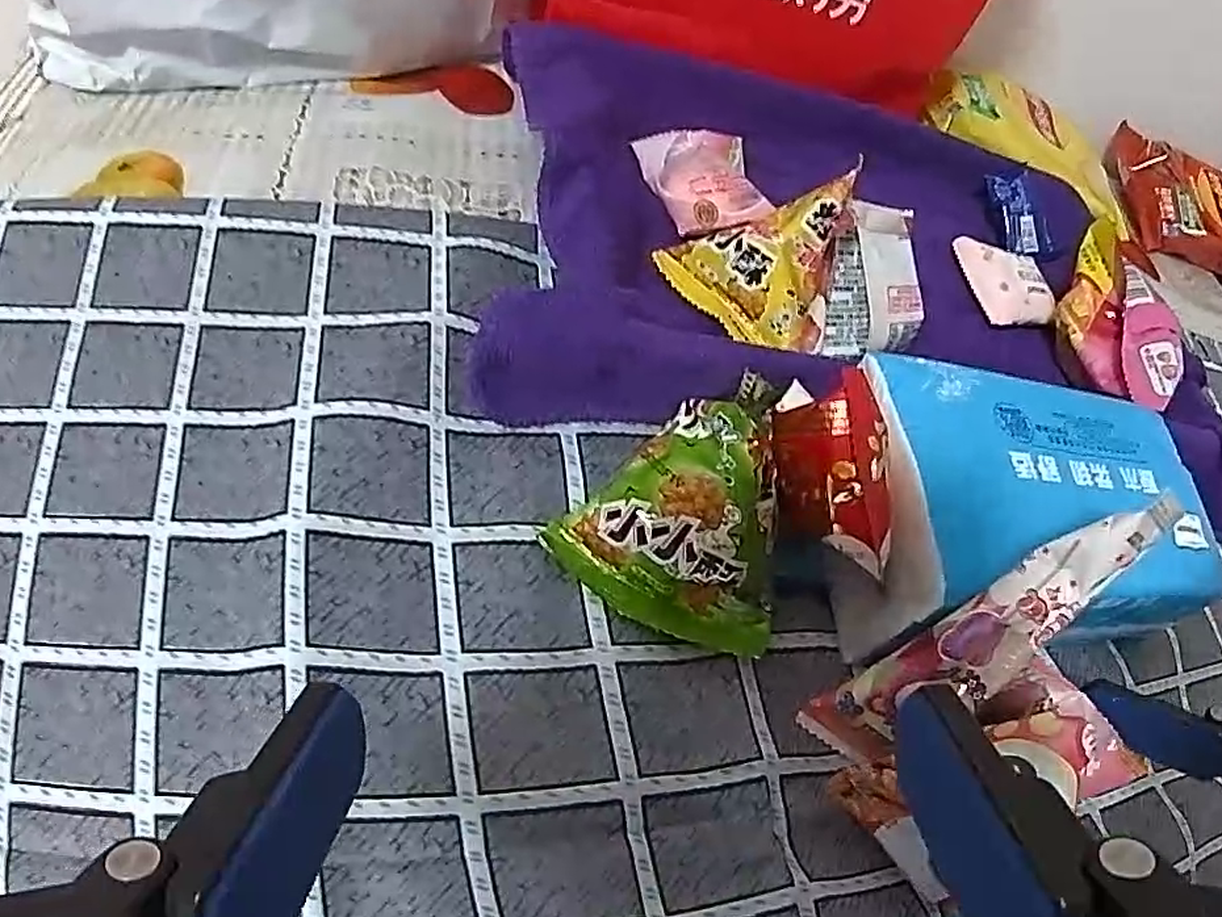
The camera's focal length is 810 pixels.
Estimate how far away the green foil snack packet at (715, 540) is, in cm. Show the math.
Physical size: about 5.6 cm
Endpoints: (637, 452), (768, 601)
Apparent size = sqrt((768 - 637)^2 + (601 - 452)^2) = 198 px
Depth = focal length * physical size / apparent size = 810 * 5.6 / 198 = 22.9 cm
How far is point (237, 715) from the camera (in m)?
0.183
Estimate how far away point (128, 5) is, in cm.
26.1
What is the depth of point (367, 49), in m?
0.330
